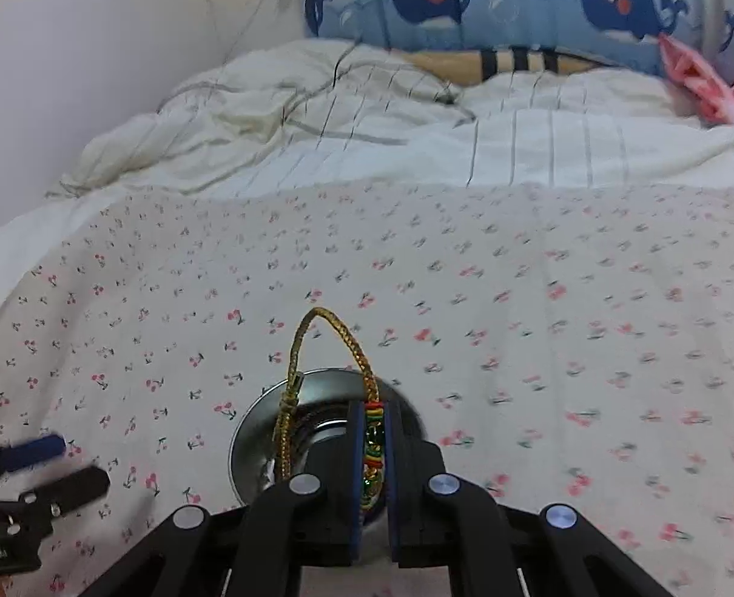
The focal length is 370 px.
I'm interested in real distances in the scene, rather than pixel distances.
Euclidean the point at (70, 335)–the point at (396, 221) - 398 millimetres
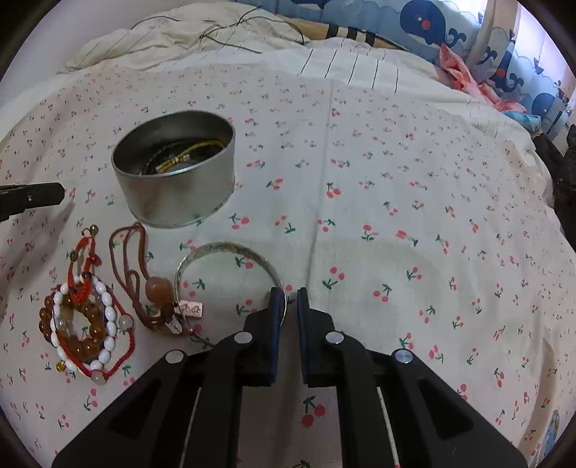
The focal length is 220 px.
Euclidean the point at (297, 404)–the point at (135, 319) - 106 millimetres
